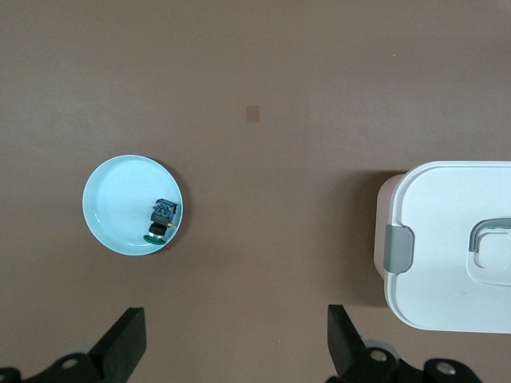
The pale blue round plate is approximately 185 millimetres in width.
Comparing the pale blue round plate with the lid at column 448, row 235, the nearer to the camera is the lid.
